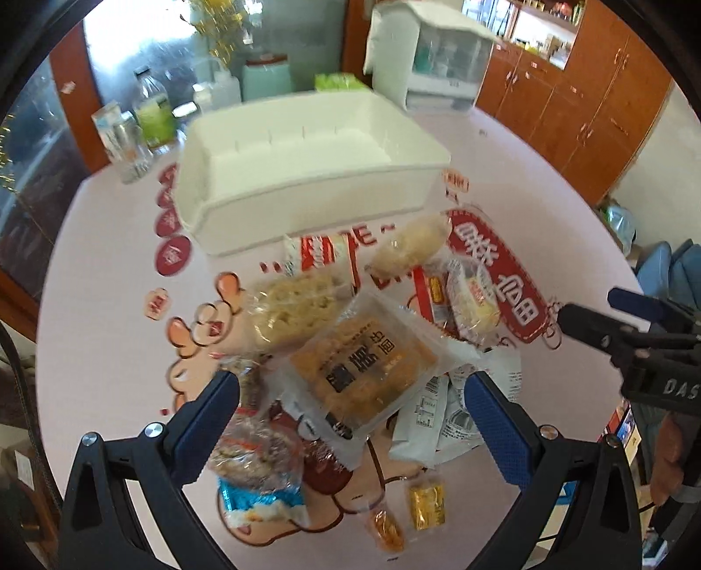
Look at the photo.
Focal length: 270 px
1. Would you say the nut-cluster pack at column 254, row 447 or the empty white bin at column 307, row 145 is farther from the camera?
the empty white bin
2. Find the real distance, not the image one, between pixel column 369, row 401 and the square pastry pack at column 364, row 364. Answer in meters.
0.027m
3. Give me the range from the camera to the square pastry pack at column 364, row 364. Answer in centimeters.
18.6cm
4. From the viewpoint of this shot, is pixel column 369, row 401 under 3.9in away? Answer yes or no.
no
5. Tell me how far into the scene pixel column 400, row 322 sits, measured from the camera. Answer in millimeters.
201mm
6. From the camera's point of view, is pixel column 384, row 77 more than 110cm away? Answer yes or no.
no
